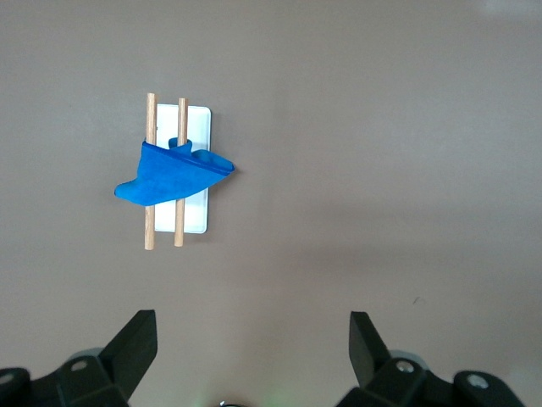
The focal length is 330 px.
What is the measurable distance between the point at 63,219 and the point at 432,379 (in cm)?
69.8

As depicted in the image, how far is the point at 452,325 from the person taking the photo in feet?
2.305

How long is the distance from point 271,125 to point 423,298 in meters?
0.476

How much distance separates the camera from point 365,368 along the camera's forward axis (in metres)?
0.125

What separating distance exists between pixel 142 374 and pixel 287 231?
0.528m

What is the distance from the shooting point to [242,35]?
23.64 inches

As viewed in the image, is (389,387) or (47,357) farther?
(47,357)

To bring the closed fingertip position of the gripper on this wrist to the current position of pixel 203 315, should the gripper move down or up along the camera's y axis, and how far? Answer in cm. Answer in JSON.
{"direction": "down", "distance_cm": 15.9}

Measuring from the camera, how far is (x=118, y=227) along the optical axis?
639 mm

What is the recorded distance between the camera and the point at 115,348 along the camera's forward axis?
4.56 inches

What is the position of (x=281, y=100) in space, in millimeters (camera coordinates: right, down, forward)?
(15, -202, 620)

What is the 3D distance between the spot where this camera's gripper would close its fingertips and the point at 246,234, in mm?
491

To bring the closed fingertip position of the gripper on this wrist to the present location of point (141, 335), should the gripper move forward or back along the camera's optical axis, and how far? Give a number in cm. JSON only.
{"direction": "back", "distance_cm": 3.0}

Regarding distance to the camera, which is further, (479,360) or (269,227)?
(479,360)

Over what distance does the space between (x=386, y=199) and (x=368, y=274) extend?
0.158 metres

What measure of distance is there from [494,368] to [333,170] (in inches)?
22.67

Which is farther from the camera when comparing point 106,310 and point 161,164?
point 106,310

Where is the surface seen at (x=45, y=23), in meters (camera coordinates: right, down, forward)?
(-0.407, -0.327, 0.581)

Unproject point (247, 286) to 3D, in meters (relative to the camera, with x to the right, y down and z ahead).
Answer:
(-0.053, 0.161, 0.668)

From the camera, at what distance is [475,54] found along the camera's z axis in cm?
62.4

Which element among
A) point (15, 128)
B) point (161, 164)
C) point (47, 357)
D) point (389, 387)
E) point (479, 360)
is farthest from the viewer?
point (479, 360)

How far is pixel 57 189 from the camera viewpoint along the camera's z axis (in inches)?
24.52

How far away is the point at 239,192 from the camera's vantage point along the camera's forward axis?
641mm

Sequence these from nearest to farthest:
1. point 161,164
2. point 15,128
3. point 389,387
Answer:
point 389,387 < point 161,164 < point 15,128

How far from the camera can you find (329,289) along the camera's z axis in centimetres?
67.8

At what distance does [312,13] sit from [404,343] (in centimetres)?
69.2

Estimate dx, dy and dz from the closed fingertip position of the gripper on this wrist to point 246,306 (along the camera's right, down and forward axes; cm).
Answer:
(-4.5, 14.2, 51.0)
